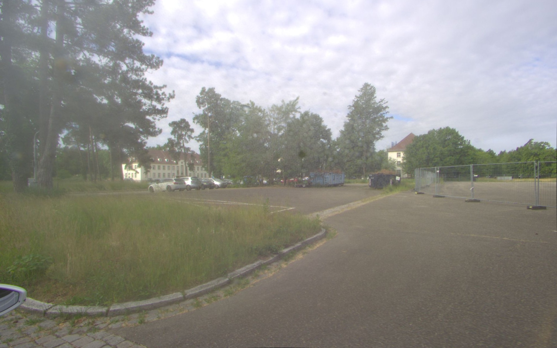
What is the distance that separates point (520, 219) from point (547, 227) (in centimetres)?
173

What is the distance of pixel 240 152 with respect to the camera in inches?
1401

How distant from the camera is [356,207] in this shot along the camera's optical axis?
14.3m

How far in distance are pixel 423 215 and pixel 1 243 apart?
473 inches

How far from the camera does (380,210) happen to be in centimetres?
1267

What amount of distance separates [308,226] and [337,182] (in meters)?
29.6

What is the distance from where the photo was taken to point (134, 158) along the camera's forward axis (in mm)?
43533

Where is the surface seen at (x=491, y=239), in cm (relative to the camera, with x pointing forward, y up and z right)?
(667, -136, 498)

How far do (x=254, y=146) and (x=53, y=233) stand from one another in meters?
33.6

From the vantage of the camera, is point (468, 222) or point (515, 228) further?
point (468, 222)

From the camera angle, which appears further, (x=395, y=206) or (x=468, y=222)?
(x=395, y=206)

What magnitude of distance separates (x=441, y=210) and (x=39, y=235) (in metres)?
13.5

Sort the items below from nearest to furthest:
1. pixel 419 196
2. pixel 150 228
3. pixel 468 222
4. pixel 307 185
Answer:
pixel 150 228, pixel 468 222, pixel 419 196, pixel 307 185

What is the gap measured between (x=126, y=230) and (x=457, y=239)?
25.2ft

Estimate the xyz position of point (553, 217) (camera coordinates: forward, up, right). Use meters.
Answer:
(10.09, -1.28, 9.72)

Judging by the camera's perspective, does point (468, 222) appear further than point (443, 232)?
Yes

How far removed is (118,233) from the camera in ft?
20.8

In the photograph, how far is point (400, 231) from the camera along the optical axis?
25.4 ft

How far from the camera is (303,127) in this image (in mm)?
32567

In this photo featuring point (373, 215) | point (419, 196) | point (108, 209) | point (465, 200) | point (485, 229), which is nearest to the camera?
point (108, 209)

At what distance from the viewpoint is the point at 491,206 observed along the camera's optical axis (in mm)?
13832

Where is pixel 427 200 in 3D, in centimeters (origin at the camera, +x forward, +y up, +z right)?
(1713, -124, 893)

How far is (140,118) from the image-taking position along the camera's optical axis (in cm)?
2001
